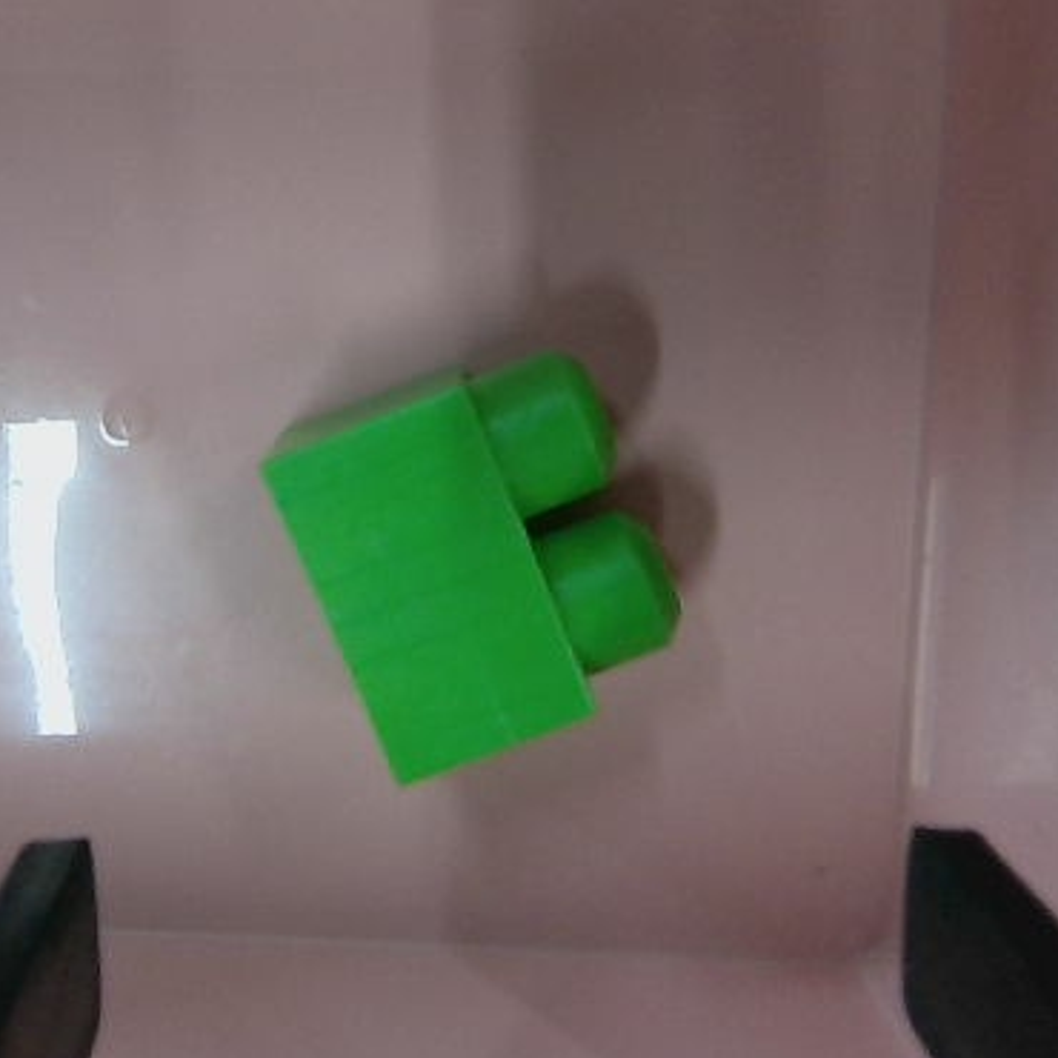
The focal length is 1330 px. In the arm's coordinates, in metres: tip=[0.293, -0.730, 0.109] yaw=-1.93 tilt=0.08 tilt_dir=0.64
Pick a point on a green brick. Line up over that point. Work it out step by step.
Green brick: at (458, 576)
Spot straight below the gripper: (493, 691)
Offset right in the image: about -0.006 m
Offset up in the image: about 0.020 m
Image right, in the arm's axes = (cos(yaw), sin(yaw)) = (cos(-1.93), sin(-1.93)) = (-0.352, -0.936)
Image up, in the arm's axes = (-sin(yaw), cos(yaw)) = (0.936, -0.352)
Move = offset right * image right + offset up * image up = -0.006 * (-0.352, -0.936) + 0.020 * (0.936, -0.352) = (0.021, -0.001) m
Goal = tip + move = (0.293, -0.730) + (0.021, -0.001) = (0.314, -0.731) m
Length of the move = sqrt(0.021^2 + (-0.001)^2) = 0.021 m
Lined up to begin with (within 0.02 m)? 0.021 >= 0.02, so no
